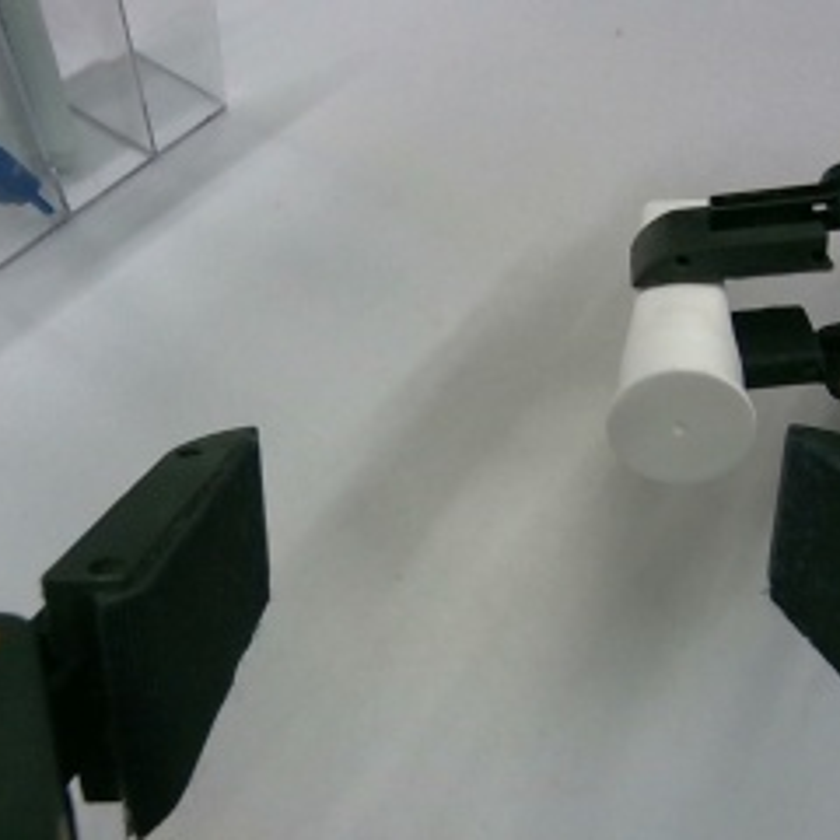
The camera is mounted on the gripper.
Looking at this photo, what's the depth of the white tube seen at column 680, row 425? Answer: The depth is 13.8 centimetres.
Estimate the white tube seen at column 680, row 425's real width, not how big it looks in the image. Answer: I'd say 2.0 centimetres.
